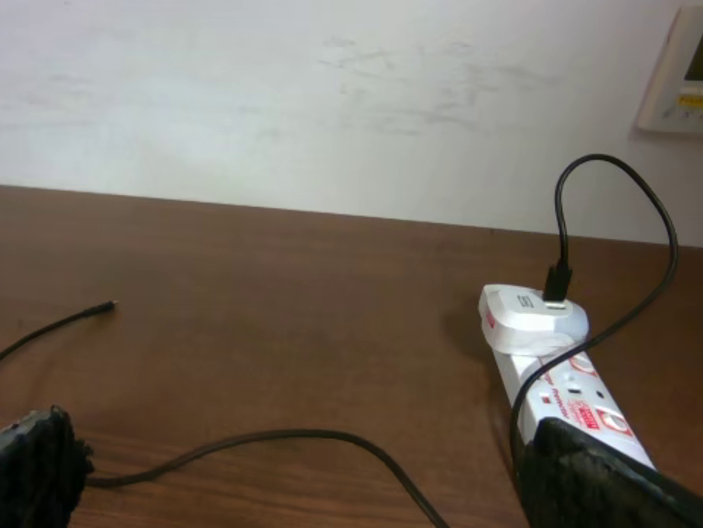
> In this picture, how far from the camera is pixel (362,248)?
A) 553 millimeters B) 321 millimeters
A)
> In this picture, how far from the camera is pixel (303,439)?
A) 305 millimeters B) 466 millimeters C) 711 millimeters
A)
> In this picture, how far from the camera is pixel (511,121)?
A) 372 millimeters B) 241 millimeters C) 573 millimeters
C)
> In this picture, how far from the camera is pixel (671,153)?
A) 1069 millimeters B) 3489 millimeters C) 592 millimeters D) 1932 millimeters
C)
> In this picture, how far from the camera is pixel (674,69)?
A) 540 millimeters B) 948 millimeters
A)
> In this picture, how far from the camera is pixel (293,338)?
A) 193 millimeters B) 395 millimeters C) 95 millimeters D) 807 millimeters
B)
